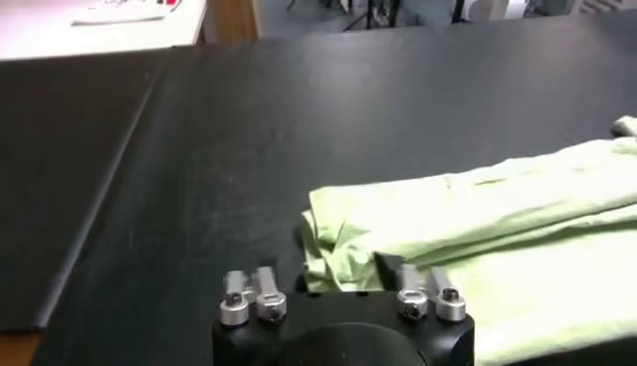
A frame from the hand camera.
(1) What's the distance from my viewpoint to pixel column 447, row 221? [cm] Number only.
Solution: 26.9
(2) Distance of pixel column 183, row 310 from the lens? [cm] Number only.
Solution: 25.2
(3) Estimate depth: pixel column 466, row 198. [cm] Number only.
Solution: 29.4
